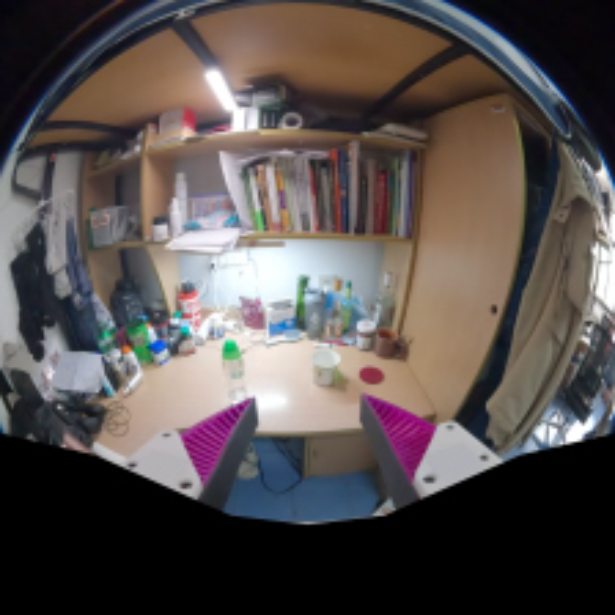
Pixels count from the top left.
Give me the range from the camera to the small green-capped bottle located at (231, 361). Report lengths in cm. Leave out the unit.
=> 60.2
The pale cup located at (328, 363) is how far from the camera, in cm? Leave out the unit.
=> 82.2
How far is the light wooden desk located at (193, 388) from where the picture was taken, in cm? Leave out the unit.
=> 72.4
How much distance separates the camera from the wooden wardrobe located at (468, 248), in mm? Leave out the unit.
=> 525
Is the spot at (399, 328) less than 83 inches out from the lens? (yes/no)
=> yes
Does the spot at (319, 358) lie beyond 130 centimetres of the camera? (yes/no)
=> no
